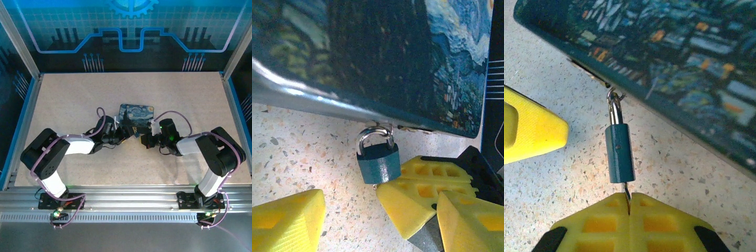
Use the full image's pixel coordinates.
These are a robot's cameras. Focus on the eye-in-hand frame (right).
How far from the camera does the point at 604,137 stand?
15.0cm

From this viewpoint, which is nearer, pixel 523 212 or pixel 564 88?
pixel 523 212

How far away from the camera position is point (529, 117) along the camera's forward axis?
12.4 centimetres

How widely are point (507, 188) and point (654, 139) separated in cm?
16.6

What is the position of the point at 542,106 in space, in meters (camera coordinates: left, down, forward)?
(0.057, -0.012, 0.132)

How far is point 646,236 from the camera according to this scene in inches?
2.32

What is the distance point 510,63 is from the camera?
1.007 ft

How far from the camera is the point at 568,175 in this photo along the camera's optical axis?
0.158 metres

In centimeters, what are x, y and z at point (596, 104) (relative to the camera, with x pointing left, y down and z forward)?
(2.8, -1.8, 16.7)

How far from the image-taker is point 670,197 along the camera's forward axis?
11.0 centimetres

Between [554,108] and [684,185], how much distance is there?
0.476ft

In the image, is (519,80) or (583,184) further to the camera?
(519,80)

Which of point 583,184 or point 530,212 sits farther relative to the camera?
point 530,212

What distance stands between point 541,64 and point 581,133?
13.3cm

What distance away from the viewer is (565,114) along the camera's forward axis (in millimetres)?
186

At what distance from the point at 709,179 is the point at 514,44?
34.9 cm

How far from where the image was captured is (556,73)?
219 millimetres
